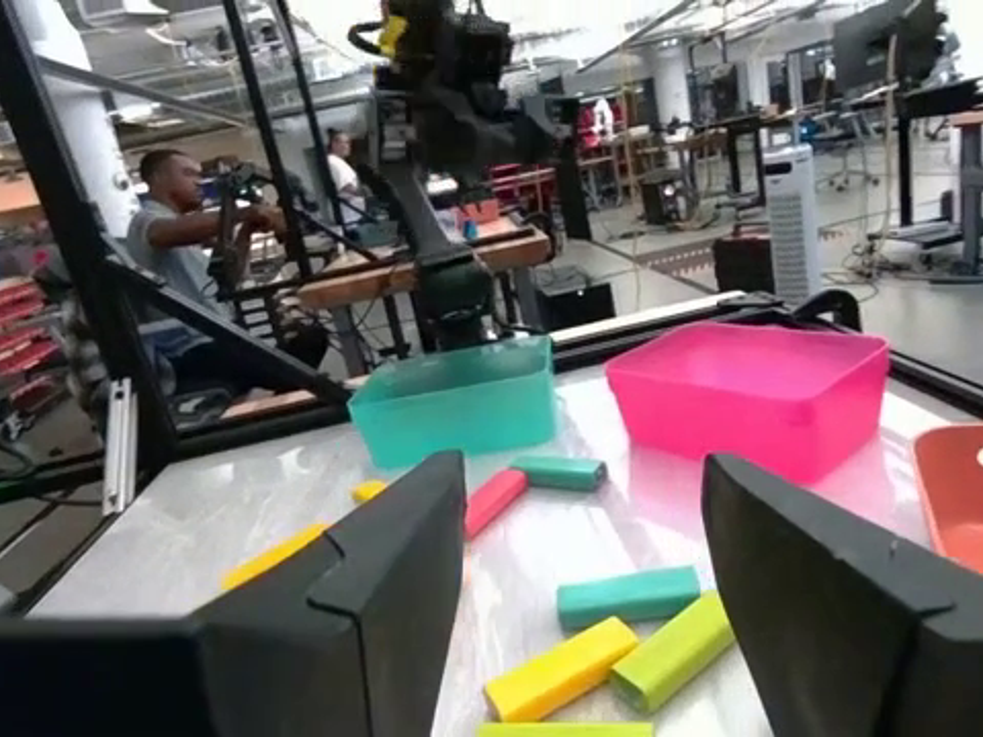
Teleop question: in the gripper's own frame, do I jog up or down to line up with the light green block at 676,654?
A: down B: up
A
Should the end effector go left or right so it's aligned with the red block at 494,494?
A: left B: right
A
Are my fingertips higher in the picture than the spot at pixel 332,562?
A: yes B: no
A
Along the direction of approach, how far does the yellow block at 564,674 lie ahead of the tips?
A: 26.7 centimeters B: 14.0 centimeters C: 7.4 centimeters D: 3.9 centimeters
B
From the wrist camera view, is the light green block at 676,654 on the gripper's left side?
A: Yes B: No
B
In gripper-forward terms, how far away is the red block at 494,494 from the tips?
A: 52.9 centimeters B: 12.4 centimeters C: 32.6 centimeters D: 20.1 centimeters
C
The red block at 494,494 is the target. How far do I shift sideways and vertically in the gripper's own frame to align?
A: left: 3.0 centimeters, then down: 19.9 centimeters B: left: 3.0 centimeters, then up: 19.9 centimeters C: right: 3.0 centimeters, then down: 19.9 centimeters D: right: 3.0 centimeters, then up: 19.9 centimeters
A
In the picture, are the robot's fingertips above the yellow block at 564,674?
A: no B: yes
B
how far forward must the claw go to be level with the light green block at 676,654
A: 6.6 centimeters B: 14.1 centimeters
B
